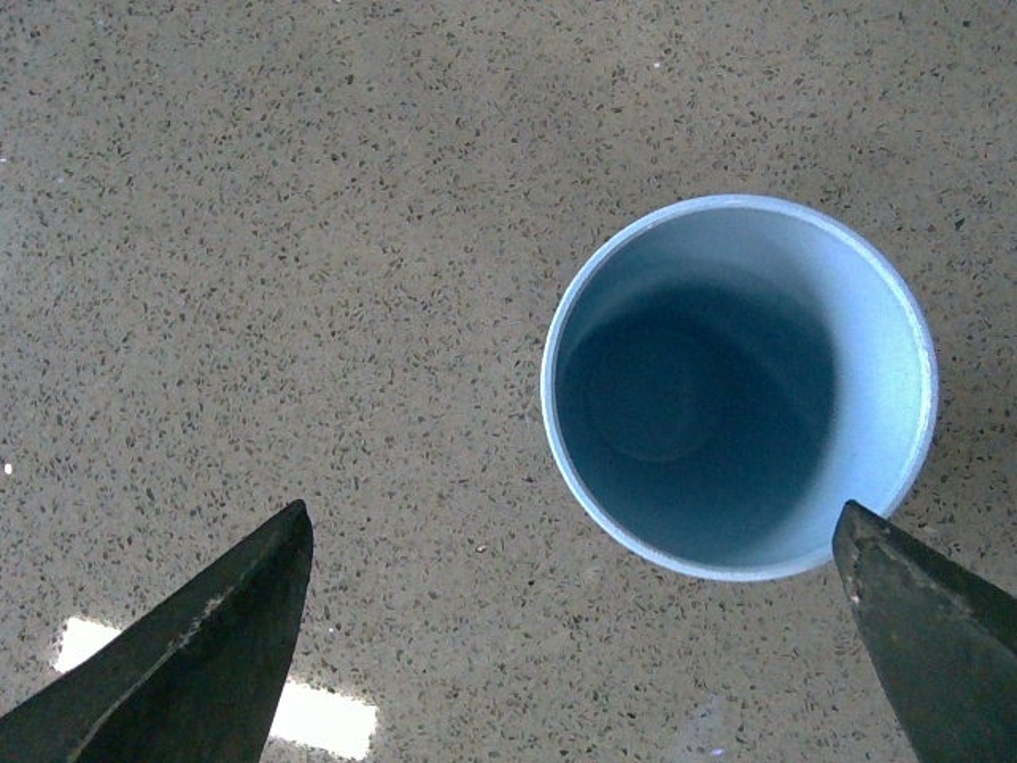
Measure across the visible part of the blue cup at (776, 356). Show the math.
True size: about 7.7 cm
Endpoints: (582, 503), (891, 269)
Size in pixels = sqrt((891 - 582)^2 + (503 - 269)^2) = 388 px
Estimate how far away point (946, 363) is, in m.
0.222
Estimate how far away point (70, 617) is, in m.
0.233
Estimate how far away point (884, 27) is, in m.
0.233
